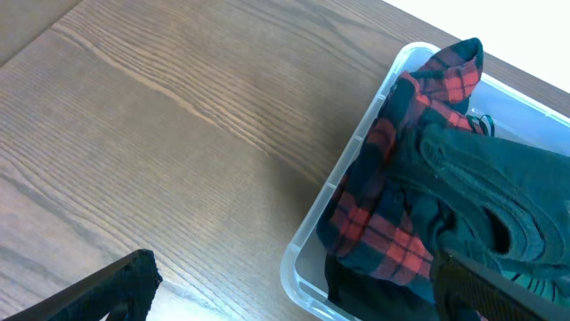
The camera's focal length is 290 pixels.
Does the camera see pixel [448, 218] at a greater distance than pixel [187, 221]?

no

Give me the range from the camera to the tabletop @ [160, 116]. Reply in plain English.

As far as I can tell, the tabletop @ [160, 116] is 384 mm from the camera.

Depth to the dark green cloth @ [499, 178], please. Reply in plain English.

In this image, the depth of the dark green cloth @ [499, 178] is roughly 215 mm.

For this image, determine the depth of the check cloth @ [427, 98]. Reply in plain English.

The distance between the lens and the check cloth @ [427, 98] is 271 mm.

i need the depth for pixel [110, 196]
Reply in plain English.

Looking through the camera, pixel [110, 196] is about 342 mm away.

